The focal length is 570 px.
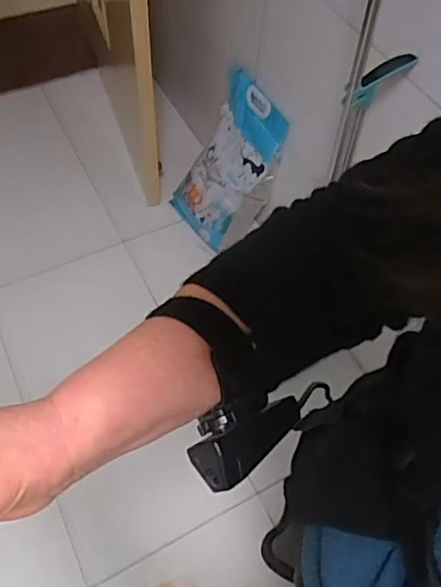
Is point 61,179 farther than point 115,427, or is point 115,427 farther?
point 61,179

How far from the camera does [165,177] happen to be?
185.8 centimetres

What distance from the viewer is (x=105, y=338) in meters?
1.875

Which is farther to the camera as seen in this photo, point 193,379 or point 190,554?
point 190,554

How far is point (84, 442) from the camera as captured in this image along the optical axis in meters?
0.267

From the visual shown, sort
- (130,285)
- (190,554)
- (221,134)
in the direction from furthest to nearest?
(130,285) → (221,134) → (190,554)

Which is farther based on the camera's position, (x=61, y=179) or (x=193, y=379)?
(x=61, y=179)

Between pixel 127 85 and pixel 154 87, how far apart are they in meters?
0.091

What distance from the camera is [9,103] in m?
1.893

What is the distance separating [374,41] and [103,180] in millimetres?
1163

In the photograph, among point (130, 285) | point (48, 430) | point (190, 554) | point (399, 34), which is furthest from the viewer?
point (130, 285)

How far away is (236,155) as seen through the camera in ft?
4.960

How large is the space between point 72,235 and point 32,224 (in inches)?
4.95

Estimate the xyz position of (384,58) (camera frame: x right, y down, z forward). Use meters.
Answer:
(0.267, -0.381, 0.890)

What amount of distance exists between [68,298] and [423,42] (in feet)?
3.966

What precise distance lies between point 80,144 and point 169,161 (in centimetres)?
29.8

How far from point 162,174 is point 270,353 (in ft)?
5.151

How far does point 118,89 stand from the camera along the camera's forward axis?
189.1 centimetres

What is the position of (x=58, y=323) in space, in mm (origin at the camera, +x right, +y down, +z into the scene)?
(-493, 89, 1749)

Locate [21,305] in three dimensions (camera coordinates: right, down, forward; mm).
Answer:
(-574, 34, 1660)

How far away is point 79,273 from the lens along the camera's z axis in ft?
5.456

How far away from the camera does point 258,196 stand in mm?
1573

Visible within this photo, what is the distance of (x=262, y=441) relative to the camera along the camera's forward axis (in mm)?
345
